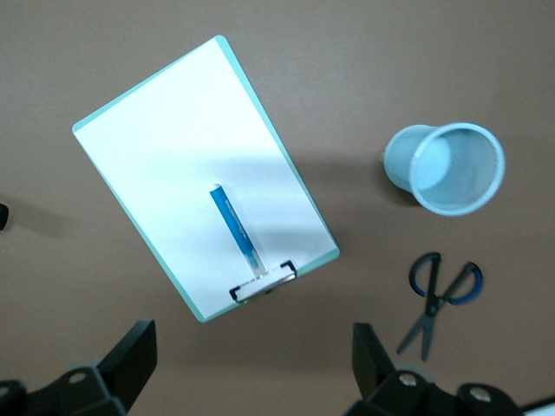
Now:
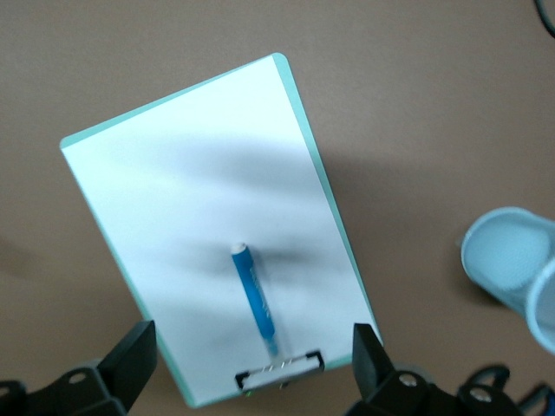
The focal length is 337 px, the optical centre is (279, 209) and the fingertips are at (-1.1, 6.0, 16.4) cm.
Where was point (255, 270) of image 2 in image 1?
[229, 202]
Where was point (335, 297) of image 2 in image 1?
[294, 215]
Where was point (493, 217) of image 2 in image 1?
[402, 134]
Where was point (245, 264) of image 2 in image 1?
[221, 198]
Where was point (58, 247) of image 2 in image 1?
[82, 209]
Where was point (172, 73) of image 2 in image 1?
[144, 63]
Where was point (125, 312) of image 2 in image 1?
[140, 253]
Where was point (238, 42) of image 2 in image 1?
[189, 32]
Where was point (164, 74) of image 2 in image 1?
[139, 64]
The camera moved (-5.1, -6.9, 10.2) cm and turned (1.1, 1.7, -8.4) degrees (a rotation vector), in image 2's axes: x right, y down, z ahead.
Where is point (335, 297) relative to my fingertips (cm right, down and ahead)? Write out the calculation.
Same point in image 1: (294, 215)
Lens distortion: small
With the camera's turn undone = (294, 215) rotated by (-1.1, -1.7, 8.4) degrees = (283, 223)
Parallax in y = 223 − 297 = -74 px
Pixels from centre = 223 − 209 = 14 px
Depth = (focal length × move down − pixels from centre × move ahead) ÷ parallax = (337 × (-6.9) − 14 × 10.2) ÷ (-74) = (-2325.3 − 142.8) ÷ (-74) = -2468.1 ÷ (-74) = 33.4 cm
Right of the camera = (x − centre x) × depth ÷ focal length = (335 − 279) × 33.4 ÷ 337 = 5.6 cm
Down from the camera = (y − centre y) × depth ÷ focal length = (297 − 209) × 33.4 ÷ 337 = 8.7 cm
Offset = (right, down, depth) − fingertips = (5.6, 8.7, 33.4) − (-1.1, 6.0, 16.4) = (6.7, 2.7, 17.0) cm
Between the fingers? no
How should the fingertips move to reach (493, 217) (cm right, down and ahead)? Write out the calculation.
Same point in image 1: (402, 134)
Lens distortion: small
With the camera's turn undone = (402, 134) rotated by (-1.1, -1.7, 8.4) degrees = (399, 159)
Parallax in x = 399 − 493 = -94 px
Pixels from centre = 399 − 279 = 120 px
Depth = (focal length × move right − pixels from centre × move ahead) ÷ parallax = (337 × (-5.1) − 120 × 10.2) ÷ (-94) = (-1718.7 − 1224) ÷ (-94) = -2942.7 ÷ (-94) = 31.3 cm
Right of the camera ≈ 20.1 cm
Down from the camera ≈ 0.8 cm
Offset = (right, down, depth) − fingertips = (20.1, 0.8, 31.3) − (-1.1, 6.0, 16.4) = (21.2, -5.2, 14.9) cm
Between the fingers? no
